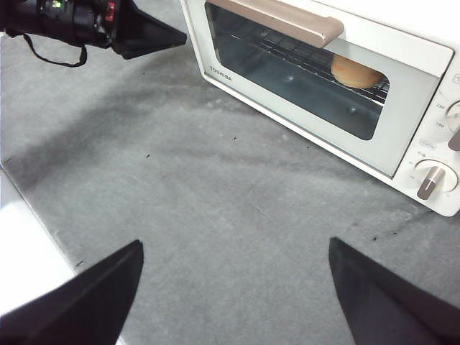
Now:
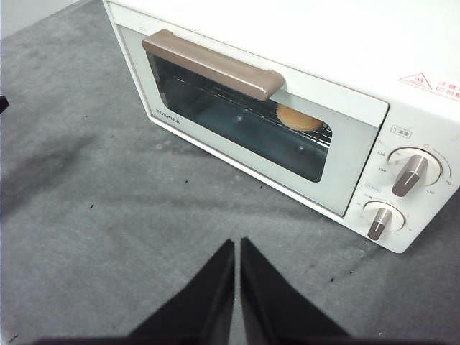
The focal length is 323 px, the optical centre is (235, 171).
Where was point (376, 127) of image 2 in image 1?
[437, 77]
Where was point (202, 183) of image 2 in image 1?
[250, 140]
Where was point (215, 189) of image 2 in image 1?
[262, 146]
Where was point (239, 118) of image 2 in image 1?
[291, 78]
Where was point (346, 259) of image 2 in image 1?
[391, 220]
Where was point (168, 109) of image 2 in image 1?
[222, 66]
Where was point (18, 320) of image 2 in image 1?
[82, 249]
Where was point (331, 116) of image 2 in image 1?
[389, 66]
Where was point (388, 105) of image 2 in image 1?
[453, 52]
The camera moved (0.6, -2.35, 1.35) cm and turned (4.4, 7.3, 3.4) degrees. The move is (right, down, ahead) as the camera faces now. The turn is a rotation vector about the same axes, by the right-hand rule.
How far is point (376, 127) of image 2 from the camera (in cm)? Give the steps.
Same point in image 1: (437, 77)
Lens distortion: small
With the camera's turn undone = (437, 77) rotated by (-4.4, -7.3, -3.4) degrees = (376, 99)
Disparity in y = 99 - 127 = -28 px
Pixels from centre = 99 - 171 = -72 px
Depth = (focal length * move down - pixels from centre * move ahead) / disparity = (323 * (-2.35) - (-72) * 1.35) / (-28) = (-759.05 - (-97.2)) / (-28) = -661.85 / (-28) = 23.6 cm
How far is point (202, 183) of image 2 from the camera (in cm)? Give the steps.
Same point in image 1: (250, 140)
Lens distortion: small
With the camera's turn undone = (250, 140) rotated by (-4.4, -7.3, -3.4) degrees = (208, 165)
Disparity in y = 165 - 183 = -18 px
Pixels from centre = 165 - 171 = -6 px
Depth = (focal length * move down - pixels from centre * move ahead) / disparity = (323 * (-2.35) - (-6) * 1.35) / (-18) = (-759.05 - (-8.1)) / (-18) = -750.95 / (-18) = 41.7 cm
